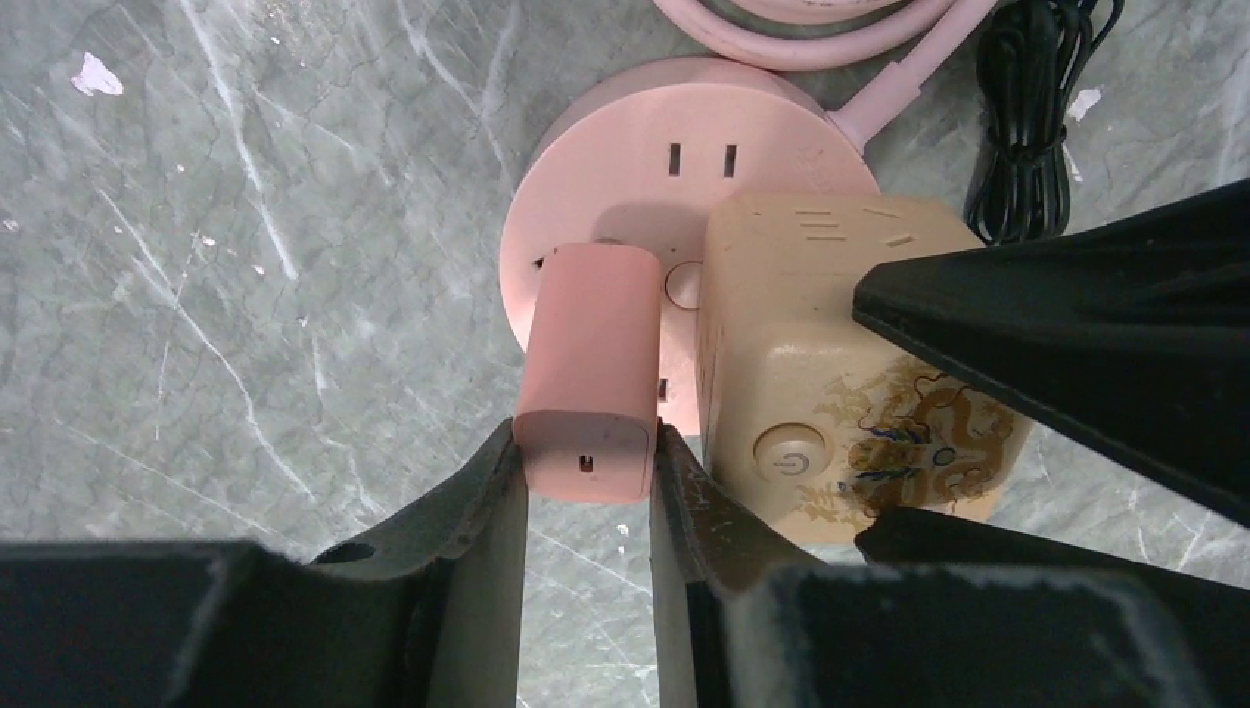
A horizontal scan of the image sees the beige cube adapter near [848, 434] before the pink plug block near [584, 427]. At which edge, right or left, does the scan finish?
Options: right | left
left
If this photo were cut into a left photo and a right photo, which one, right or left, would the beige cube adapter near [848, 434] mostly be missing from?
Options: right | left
left
